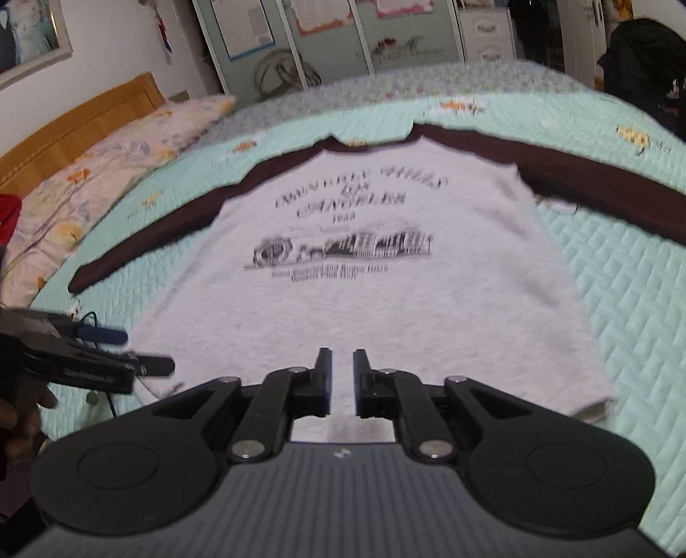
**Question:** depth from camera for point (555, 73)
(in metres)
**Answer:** 0.845 metres.

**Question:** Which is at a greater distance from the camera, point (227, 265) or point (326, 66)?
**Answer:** Point (326, 66).

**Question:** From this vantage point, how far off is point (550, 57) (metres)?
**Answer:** 2.108 metres.

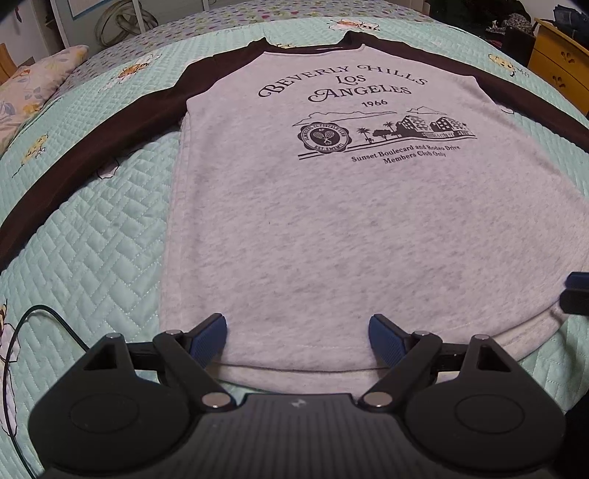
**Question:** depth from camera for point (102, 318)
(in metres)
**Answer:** 0.164 metres.

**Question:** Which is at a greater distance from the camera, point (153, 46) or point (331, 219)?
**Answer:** Point (153, 46).

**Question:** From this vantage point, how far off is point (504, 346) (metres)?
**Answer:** 0.132 metres.

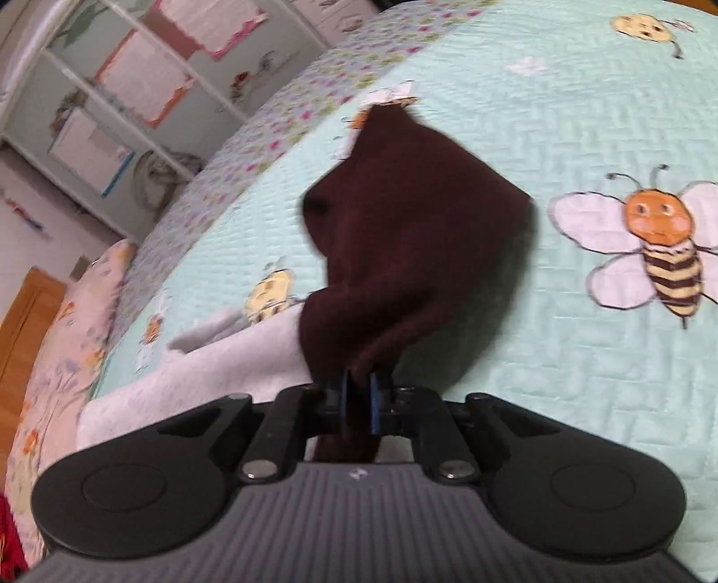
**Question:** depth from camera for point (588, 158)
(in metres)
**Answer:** 0.193 metres.

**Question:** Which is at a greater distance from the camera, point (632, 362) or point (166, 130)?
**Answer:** Point (166, 130).

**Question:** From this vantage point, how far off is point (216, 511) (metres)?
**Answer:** 0.042 metres.

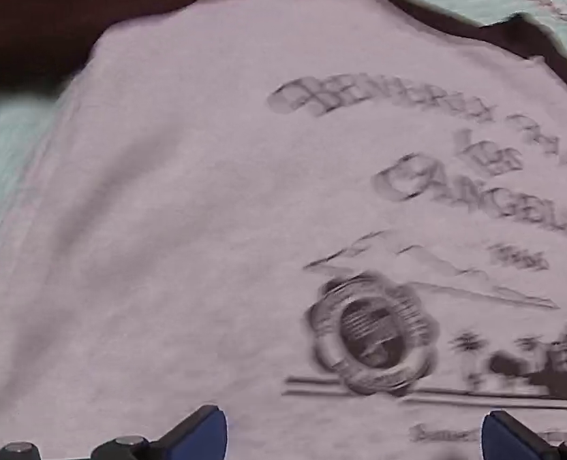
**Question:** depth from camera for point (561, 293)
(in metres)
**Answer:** 0.233 metres.

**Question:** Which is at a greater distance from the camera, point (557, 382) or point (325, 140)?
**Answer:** Point (325, 140).

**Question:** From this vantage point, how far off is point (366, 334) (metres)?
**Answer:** 0.186 metres.

